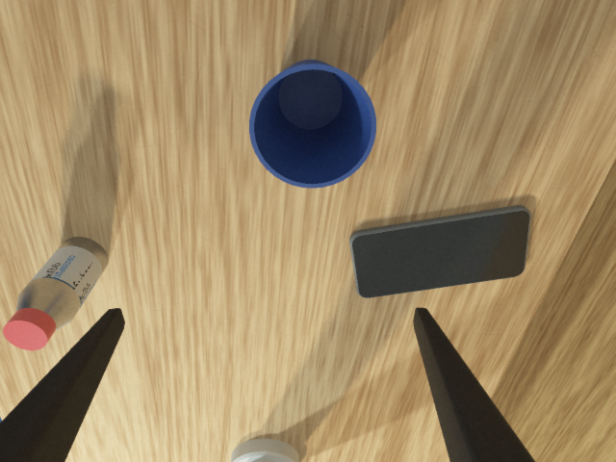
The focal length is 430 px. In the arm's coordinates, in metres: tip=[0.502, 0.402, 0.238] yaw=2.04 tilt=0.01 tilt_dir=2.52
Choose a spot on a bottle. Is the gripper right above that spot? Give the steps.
Bottle: pixel (56, 293)
Spot straight below the gripper: (288, 95)
Error right in the picture ≈ -0.176 m
Error up in the picture ≈ -0.129 m
Picture right, in the arm's axes = (cos(yaw), sin(yaw)) = (cos(2.04), sin(2.04)) = (-0.452, 0.892)
Picture up, in the arm's axes = (-sin(yaw), cos(yaw)) = (-0.892, -0.452)
Move = error right · picture right + error up · picture up = -0.176 · (-0.452, 0.892) + (-0.129) · (-0.892, -0.452) = (0.195, -0.099) m
New position = tip + move = (0.502, 0.402) + (0.195, -0.099) = (0.697, 0.303) m
Length of the move = √(0.195² + (-0.099)²) = 0.219 m
Lined up (within 0.02 m)? 0.219 ≥ 0.02, so no
